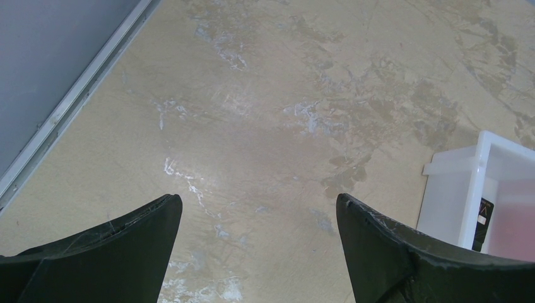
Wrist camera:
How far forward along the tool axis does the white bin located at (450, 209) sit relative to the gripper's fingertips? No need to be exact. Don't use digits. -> Six centimetres
